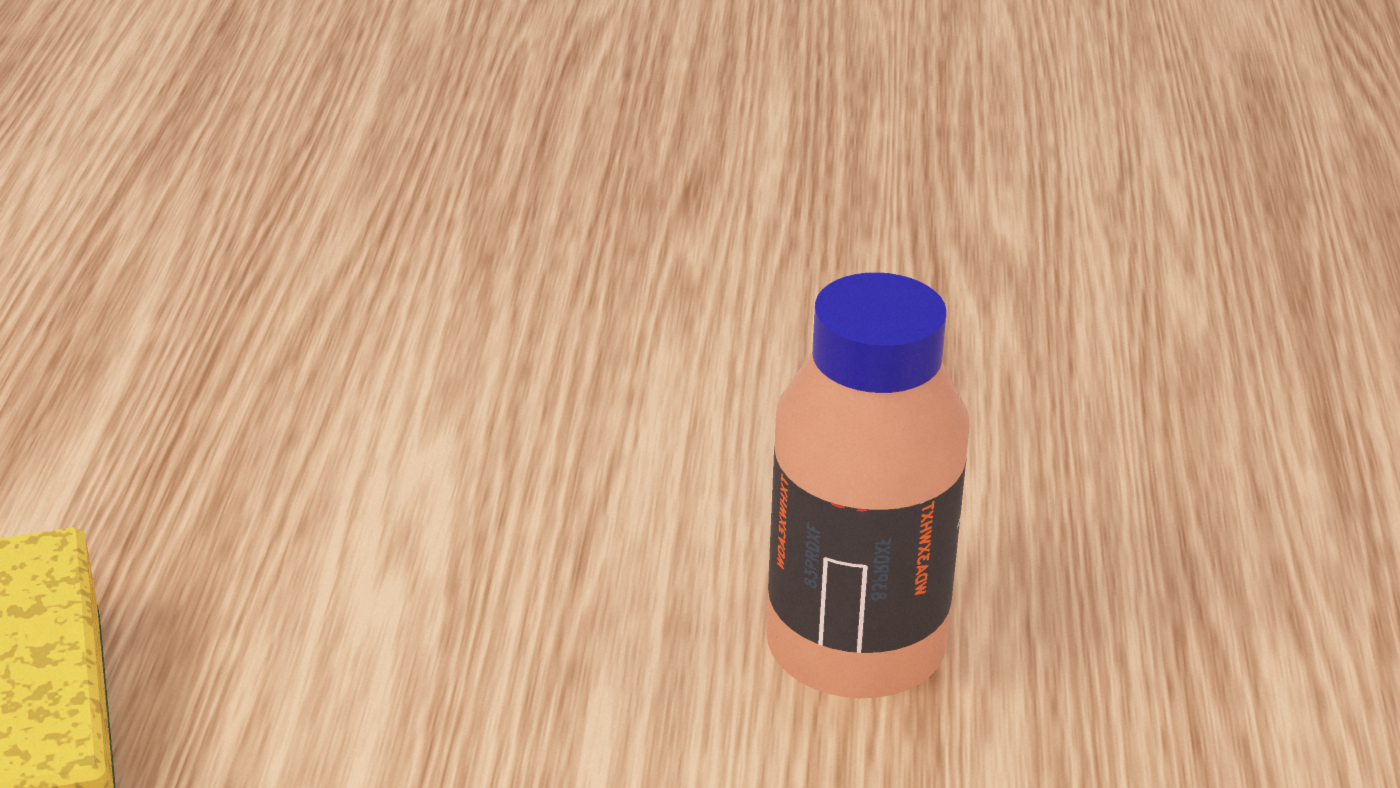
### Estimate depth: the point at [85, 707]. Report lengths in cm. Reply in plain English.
From the lens, the point at [85, 707] is about 51.6 cm away.

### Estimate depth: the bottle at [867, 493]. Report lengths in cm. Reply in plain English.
From the lens, the bottle at [867, 493] is about 52.9 cm away.

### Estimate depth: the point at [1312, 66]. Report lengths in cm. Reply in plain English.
From the lens, the point at [1312, 66] is about 83.7 cm away.

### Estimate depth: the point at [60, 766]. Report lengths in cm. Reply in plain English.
From the lens, the point at [60, 766] is about 50.1 cm away.

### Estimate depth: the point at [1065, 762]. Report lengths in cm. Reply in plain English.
From the lens, the point at [1065, 762] is about 54.9 cm away.

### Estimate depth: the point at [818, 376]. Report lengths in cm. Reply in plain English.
From the lens, the point at [818, 376] is about 53.0 cm away.

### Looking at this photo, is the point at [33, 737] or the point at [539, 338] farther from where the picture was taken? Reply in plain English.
For the point at [33, 737] versus the point at [539, 338], the deeper object is the point at [539, 338].

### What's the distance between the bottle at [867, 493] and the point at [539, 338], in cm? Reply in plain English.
The actual distance between the bottle at [867, 493] and the point at [539, 338] is close to 18.7 cm.

